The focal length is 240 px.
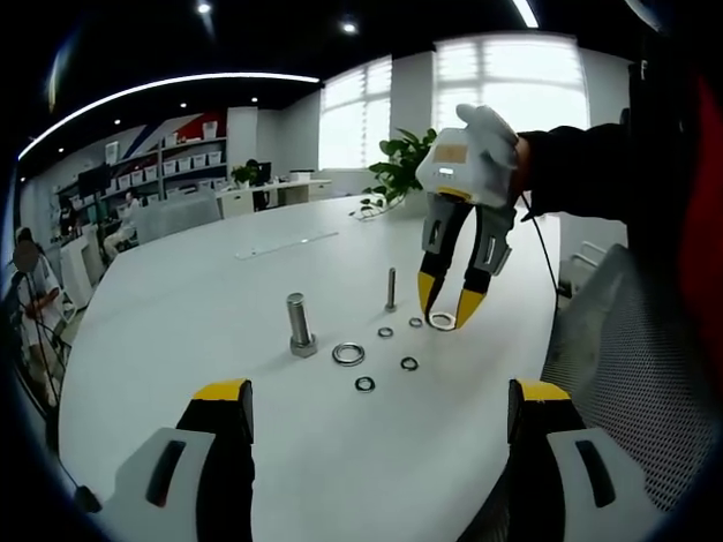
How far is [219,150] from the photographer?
412.7cm

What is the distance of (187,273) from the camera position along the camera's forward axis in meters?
0.45

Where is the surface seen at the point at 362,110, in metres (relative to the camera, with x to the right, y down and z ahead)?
(-0.016, -2.606, 3.334)

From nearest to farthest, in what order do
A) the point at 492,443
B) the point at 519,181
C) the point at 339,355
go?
the point at 492,443 → the point at 519,181 → the point at 339,355

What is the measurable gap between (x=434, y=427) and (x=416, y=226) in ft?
2.26

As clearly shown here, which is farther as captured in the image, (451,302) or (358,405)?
(451,302)

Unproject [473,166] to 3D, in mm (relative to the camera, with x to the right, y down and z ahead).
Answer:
(74, -71, 141)

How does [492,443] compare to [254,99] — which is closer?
[492,443]

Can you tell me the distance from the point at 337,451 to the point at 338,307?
21.2 cm

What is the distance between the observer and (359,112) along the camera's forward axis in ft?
11.14

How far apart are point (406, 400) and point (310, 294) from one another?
0.23 meters

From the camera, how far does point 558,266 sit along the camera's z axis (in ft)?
1.61

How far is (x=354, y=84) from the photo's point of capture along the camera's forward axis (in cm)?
329.1

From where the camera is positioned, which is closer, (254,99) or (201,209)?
(201,209)

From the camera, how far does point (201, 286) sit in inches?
15.53

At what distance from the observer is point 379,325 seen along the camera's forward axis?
0.995 feet

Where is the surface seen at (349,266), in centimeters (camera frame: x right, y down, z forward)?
(-2.2, -0.8, 47.4)

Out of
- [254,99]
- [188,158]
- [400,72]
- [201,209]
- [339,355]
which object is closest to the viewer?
[339,355]

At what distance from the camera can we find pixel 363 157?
359.9cm

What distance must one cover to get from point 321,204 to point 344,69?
3926mm

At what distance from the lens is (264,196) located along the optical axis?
3241 mm

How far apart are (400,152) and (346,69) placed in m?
4.00

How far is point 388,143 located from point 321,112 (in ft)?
13.55
